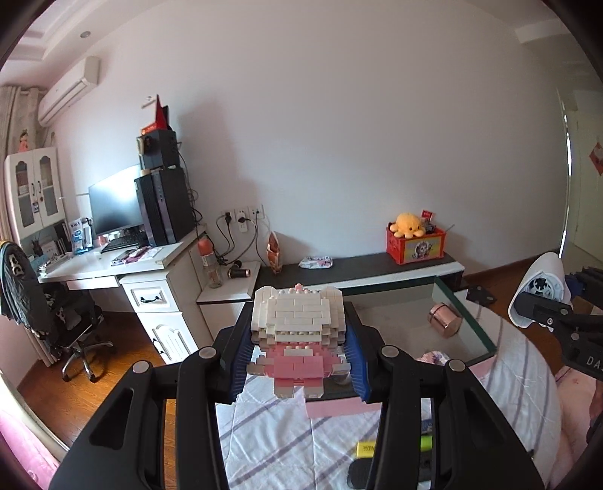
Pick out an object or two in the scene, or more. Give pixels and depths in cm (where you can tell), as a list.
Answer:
- copper-coloured cylinder [445,320]: 32.1 cm
- striped bedsheet [271,434]: 22.7 cm
- glass box [467,320]

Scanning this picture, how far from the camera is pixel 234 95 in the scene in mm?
1088

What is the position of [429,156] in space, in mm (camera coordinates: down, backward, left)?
(-576, -1213, -841)

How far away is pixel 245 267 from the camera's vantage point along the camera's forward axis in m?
1.360

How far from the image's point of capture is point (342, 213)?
1342 millimetres

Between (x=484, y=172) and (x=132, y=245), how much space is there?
2.405m

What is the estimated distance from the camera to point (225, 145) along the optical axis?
3.909ft

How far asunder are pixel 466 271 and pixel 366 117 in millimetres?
1403

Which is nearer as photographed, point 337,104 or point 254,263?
point 337,104

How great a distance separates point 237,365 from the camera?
77 millimetres

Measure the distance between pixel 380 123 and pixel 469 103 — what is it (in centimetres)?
79.8

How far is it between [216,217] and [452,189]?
1552 mm

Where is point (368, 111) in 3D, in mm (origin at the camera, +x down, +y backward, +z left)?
(-791, -1130, -417)

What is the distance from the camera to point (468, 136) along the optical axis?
114.5cm

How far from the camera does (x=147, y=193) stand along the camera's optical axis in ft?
3.039

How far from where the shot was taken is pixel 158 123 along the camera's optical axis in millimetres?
903

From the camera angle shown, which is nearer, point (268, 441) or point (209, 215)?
point (268, 441)

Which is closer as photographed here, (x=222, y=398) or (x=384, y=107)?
(x=222, y=398)
